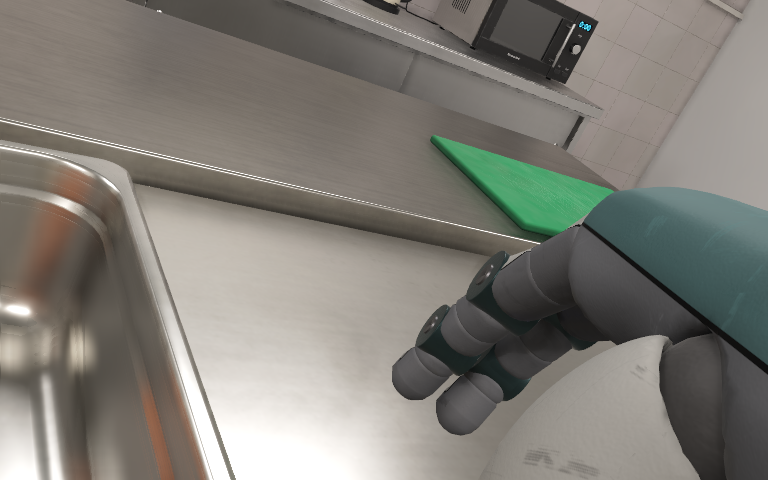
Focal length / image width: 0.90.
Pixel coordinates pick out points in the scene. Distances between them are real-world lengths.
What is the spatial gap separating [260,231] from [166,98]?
246 millimetres

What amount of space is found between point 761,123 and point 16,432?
12.532 ft

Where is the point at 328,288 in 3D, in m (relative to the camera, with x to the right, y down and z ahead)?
(-0.051, 0.045, 0.642)

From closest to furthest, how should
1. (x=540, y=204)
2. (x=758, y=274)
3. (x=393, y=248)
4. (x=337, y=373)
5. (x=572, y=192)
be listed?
1. (x=758, y=274)
2. (x=337, y=373)
3. (x=393, y=248)
4. (x=540, y=204)
5. (x=572, y=192)

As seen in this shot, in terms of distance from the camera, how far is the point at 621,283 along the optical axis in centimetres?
10.6

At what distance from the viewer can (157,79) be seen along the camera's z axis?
86.7cm

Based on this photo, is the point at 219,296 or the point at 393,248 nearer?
the point at 219,296

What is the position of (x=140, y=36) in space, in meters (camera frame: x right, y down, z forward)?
(-0.351, -0.294, 1.005)

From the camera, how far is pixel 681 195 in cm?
11.5

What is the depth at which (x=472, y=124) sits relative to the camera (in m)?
1.467

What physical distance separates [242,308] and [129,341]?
217 mm

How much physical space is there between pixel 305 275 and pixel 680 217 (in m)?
0.556

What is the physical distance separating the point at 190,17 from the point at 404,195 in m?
1.446

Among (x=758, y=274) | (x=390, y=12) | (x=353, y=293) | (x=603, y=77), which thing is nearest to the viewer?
(x=758, y=274)

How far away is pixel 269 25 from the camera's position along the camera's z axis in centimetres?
214.5

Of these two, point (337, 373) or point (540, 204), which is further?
point (540, 204)

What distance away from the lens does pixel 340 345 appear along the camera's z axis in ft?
1.859

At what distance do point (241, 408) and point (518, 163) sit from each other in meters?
0.897

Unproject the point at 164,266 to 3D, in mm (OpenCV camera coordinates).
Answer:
(-177, 21, 561)

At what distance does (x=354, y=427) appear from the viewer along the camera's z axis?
48.3 centimetres

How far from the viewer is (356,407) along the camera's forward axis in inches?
19.82

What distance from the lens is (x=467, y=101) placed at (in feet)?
8.492
